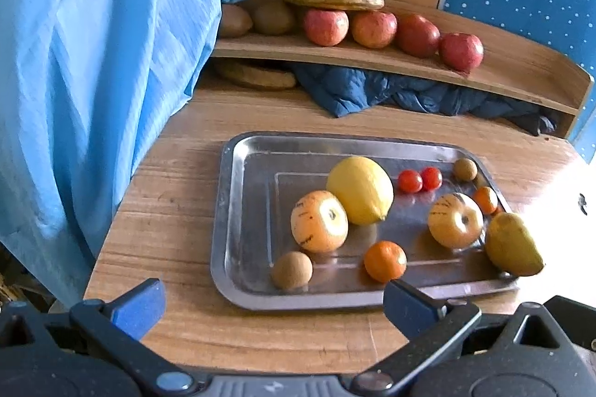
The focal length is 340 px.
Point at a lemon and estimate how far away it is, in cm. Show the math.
Pixel: (360, 189)
Opposite edges: (341, 160), (384, 220)
Span in pixels = sqrt((384 - 341)^2 + (220 - 160)^2) = 74 px
True span ≈ 6.3 cm
Distance = focal length * true span / span in pixels = 340 * 6.3 / 74 = 28.9 cm
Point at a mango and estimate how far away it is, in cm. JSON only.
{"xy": [512, 244], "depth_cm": 24.5}
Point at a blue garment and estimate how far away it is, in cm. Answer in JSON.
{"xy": [55, 63], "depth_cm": 23.4}
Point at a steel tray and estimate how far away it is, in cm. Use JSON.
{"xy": [241, 202], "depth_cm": 31.6}
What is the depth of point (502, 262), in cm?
25.4
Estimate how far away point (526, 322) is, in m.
0.074
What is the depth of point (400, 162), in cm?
37.6
